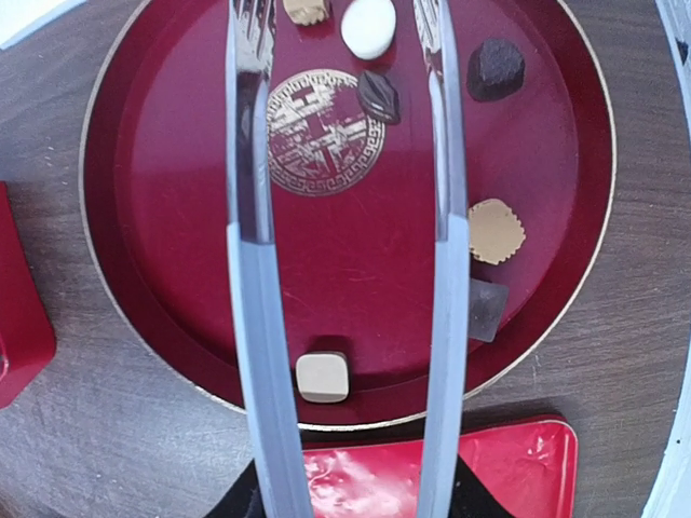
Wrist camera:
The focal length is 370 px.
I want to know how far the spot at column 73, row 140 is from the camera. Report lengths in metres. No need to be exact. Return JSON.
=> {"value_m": 0.21}
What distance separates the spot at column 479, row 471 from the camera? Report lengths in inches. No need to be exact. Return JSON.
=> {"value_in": 7}
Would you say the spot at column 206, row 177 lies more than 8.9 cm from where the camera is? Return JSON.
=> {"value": true}
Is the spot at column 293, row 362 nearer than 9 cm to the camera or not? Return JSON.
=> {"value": false}
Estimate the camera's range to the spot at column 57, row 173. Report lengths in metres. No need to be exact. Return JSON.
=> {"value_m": 0.22}
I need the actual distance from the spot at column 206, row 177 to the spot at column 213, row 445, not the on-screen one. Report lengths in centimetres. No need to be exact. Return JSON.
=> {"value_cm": 17}
